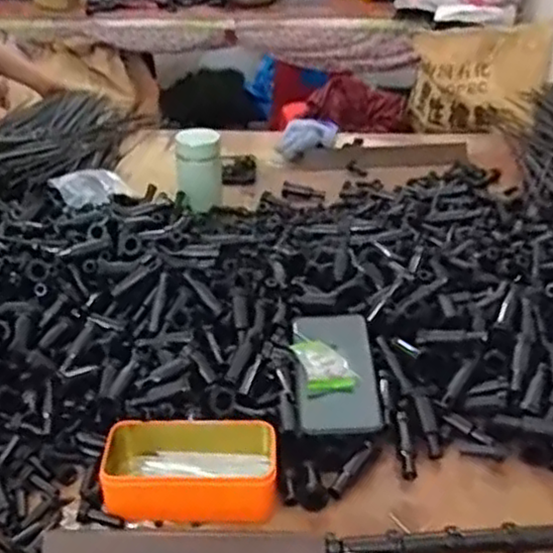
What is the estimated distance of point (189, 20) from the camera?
2261mm

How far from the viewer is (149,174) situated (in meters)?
1.237

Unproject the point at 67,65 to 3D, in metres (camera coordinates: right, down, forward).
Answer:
(-0.671, -0.668, 2.408)

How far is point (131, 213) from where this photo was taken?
908 mm

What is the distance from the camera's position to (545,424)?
64.1 centimetres

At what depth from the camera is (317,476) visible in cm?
62.3

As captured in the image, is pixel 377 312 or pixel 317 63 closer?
pixel 377 312

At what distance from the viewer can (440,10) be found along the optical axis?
207.0 cm

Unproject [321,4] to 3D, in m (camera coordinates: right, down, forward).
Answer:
(0.127, -0.789, 2.287)

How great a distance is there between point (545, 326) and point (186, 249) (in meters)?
0.391

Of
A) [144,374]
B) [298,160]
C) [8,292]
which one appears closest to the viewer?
[144,374]

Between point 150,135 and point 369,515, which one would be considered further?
point 150,135

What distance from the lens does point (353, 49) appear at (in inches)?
90.15

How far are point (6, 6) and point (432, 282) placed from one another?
2.146 metres

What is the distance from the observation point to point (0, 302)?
29.39 inches

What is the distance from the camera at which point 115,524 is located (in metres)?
0.585

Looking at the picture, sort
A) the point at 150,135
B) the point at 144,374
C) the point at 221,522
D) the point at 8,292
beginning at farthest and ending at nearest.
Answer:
the point at 150,135 > the point at 8,292 > the point at 144,374 > the point at 221,522

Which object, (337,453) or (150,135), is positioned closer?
(337,453)

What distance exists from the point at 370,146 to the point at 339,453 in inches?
29.40

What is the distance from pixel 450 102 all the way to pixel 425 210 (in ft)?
3.418

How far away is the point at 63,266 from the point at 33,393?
0.182 m

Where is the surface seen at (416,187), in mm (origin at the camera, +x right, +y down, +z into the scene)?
(203, -127, 1118)

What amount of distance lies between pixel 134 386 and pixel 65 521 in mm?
136
